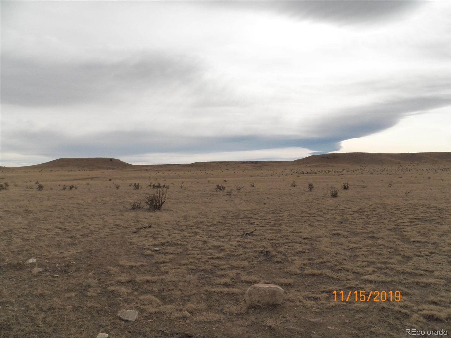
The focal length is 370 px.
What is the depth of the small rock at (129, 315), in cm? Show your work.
Edge pixels: (117, 314), (138, 316)
Actual size ≈ 22.2 cm
Apparent size = √((138 − 117)² + (316 − 314)²) = 21 px
Distance from the camera = focal length × actual size ÷ apparent size = 370 × 22.2 ÷ 21 = 391.1 cm
